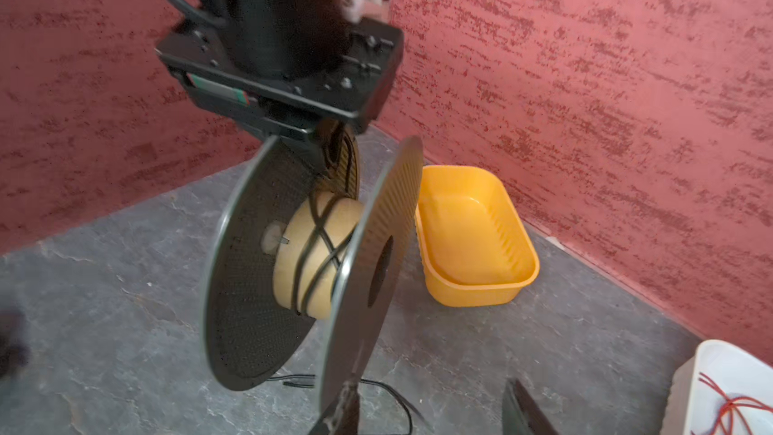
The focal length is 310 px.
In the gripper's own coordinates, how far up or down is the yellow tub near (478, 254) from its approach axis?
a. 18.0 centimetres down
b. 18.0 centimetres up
a.
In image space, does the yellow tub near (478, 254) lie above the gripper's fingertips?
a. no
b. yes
b.
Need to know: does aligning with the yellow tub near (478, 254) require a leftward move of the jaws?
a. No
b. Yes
a.
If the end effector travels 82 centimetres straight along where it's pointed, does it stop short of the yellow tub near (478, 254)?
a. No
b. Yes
a.
